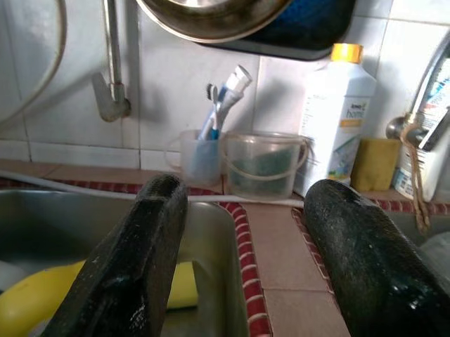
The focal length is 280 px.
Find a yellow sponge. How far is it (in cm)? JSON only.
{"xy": [375, 161], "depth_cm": 48.0}
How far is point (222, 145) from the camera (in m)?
0.421
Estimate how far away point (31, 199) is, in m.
0.421
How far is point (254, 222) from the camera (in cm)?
37.0
